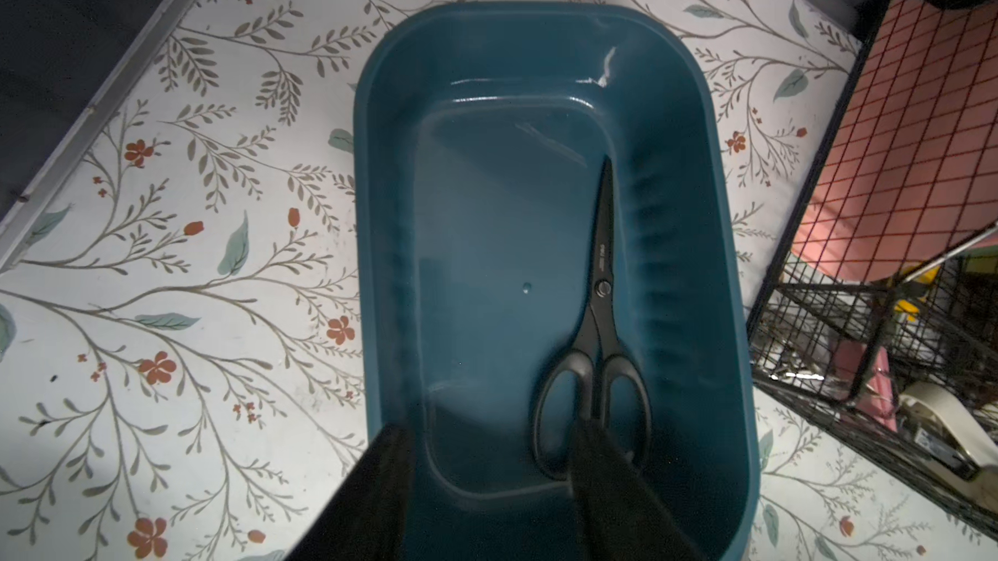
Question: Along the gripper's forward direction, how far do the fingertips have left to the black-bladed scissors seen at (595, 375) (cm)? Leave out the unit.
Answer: 9.5

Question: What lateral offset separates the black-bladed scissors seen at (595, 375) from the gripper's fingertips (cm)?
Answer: right by 6.4

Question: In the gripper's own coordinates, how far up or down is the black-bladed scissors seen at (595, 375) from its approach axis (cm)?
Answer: down by 8.2

